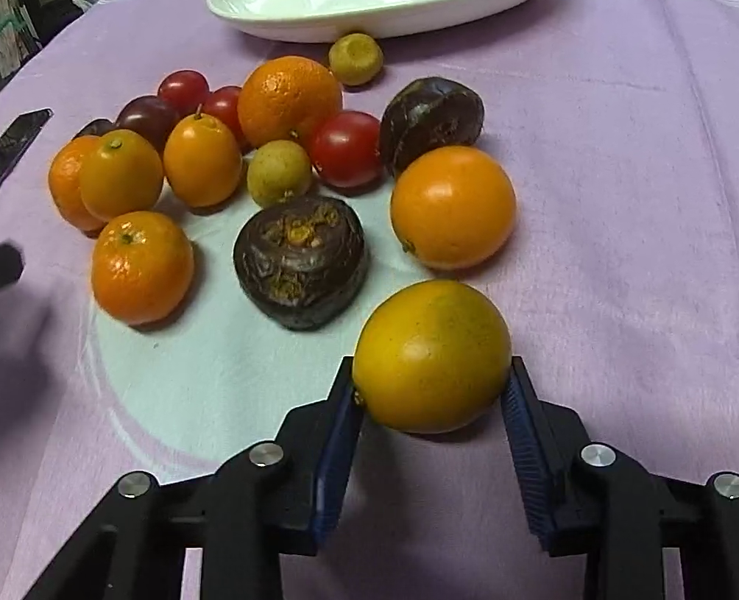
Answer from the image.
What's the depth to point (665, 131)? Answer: 156 millimetres
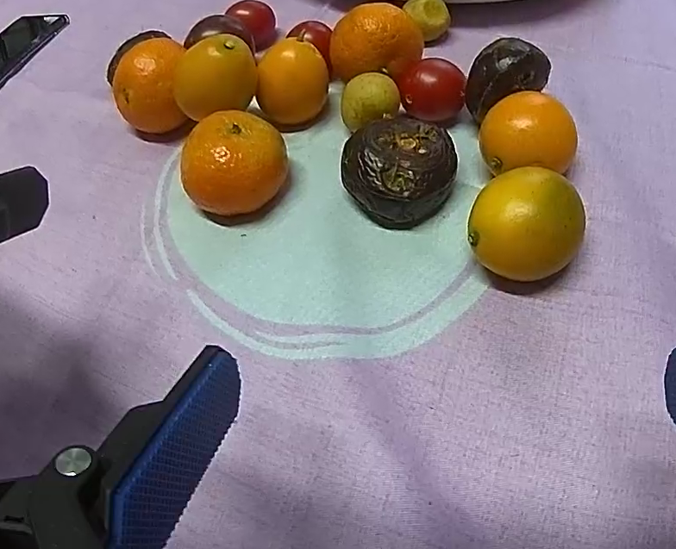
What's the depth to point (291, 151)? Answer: 230 millimetres
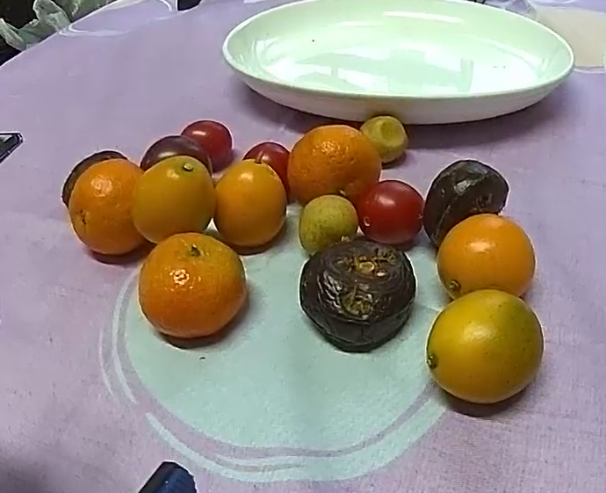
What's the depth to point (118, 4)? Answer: 633 millimetres
